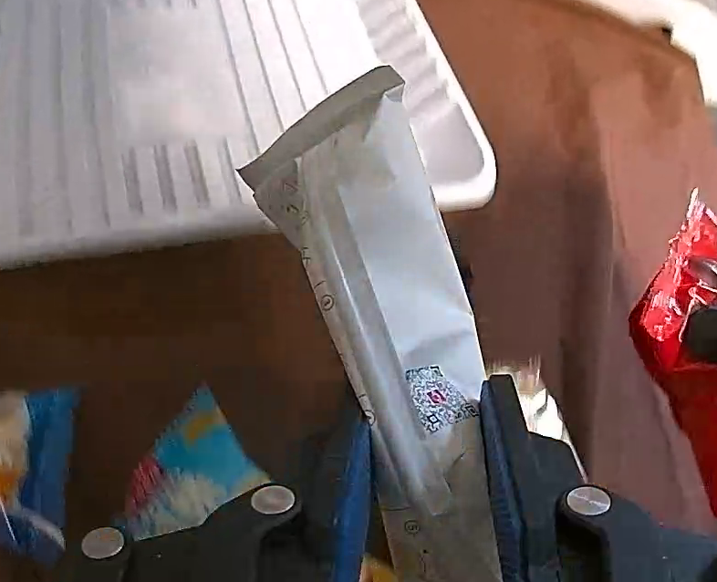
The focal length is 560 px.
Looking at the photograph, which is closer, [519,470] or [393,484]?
[519,470]

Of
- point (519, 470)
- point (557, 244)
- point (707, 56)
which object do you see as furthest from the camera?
point (707, 56)

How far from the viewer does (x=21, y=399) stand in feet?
0.528

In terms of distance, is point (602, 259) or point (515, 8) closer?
point (602, 259)

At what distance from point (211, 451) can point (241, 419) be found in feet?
0.104

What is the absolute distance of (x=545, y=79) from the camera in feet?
1.240

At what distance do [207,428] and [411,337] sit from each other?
0.311ft

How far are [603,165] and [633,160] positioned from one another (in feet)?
0.158

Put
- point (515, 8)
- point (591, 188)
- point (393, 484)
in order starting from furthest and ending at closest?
point (515, 8) → point (591, 188) → point (393, 484)

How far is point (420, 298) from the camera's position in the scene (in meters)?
0.122

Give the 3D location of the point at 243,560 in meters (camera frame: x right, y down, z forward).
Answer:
(-0.016, 0.036, 0.069)

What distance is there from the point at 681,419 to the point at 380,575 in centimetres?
13.2

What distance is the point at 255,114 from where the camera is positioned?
26.0 cm

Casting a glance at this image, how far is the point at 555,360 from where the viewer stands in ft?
0.922

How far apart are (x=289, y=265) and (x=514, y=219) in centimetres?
13.8

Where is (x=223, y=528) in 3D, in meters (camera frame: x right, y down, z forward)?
(-0.020, 0.035, 0.076)

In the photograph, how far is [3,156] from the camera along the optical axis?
19.6 centimetres

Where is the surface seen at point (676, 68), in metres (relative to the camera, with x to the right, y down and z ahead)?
(0.332, -0.235, 0.495)

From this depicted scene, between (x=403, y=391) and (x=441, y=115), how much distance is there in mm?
207

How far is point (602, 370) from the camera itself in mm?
293

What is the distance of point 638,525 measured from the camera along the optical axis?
66mm

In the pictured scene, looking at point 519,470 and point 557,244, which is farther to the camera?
point 557,244

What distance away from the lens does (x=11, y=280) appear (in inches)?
7.24
